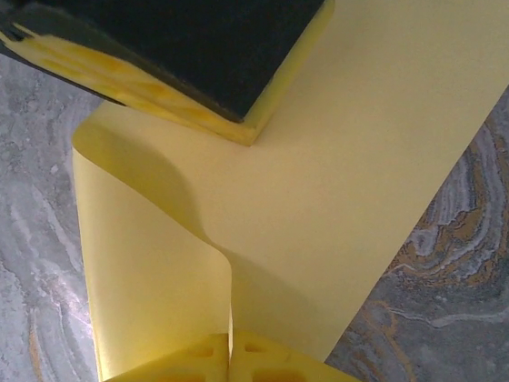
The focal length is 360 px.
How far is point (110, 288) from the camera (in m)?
0.11
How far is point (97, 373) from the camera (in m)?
0.11
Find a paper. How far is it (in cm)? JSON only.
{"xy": [294, 219], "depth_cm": 10.0}
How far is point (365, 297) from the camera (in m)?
0.10
